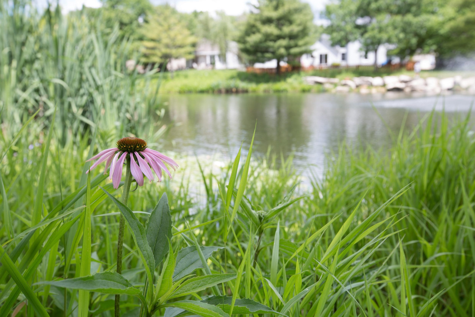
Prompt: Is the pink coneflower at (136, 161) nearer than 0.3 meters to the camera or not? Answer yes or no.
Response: No

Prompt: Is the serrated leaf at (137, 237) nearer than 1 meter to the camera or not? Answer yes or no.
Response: Yes

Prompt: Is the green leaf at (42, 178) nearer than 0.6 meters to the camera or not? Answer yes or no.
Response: Yes

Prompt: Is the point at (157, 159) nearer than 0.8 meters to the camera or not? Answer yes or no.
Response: Yes

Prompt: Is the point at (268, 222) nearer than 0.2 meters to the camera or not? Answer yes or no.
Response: No

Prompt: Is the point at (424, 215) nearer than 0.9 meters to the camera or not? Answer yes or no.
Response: Yes

